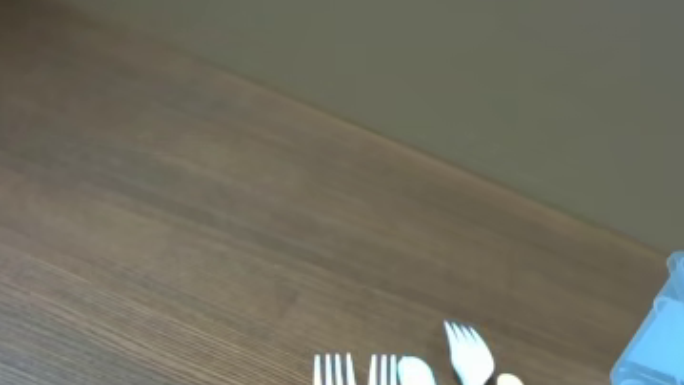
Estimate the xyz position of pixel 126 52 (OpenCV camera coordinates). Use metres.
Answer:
(-0.201, -0.131, 0.612)

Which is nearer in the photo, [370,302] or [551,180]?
[370,302]

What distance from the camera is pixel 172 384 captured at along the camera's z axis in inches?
11.93

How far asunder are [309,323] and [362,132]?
29.1 centimetres

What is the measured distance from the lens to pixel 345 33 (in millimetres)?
597

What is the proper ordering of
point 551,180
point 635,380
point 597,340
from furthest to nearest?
1. point 551,180
2. point 597,340
3. point 635,380

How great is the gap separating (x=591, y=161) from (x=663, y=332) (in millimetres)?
254

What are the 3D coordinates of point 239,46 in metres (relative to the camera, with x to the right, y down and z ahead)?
(-0.100, -0.143, 0.635)

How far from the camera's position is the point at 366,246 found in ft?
1.487

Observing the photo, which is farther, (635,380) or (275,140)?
(275,140)

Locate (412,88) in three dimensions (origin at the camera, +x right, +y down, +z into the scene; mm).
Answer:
(69, -99, 601)

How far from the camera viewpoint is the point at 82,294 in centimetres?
33.7

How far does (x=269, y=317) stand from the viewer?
362 millimetres

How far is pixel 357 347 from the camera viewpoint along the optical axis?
0.360 m

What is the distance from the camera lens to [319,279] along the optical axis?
405mm

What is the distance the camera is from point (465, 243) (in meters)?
0.498

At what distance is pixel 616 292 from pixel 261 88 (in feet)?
1.270

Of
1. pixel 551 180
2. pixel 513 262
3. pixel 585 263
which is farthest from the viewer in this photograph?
pixel 551 180

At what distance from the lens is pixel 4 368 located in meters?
0.286

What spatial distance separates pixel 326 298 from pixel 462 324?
9.3 centimetres

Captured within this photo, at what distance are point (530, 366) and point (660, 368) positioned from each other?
0.260 feet

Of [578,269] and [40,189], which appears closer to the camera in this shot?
[40,189]

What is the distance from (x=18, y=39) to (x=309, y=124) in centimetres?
25.9
